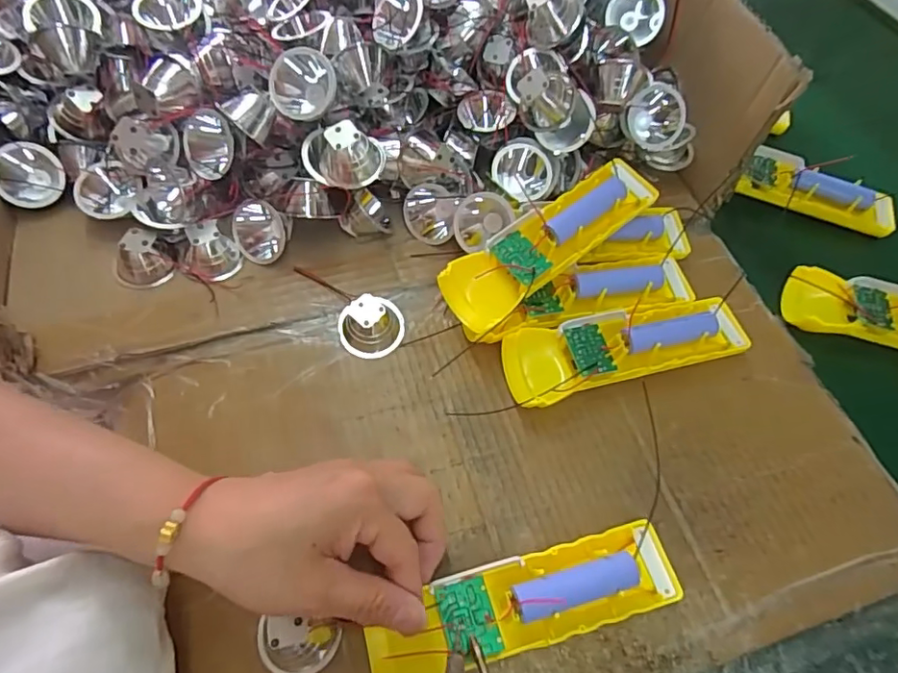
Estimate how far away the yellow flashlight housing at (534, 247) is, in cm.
35.5
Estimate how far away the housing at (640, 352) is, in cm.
34.4
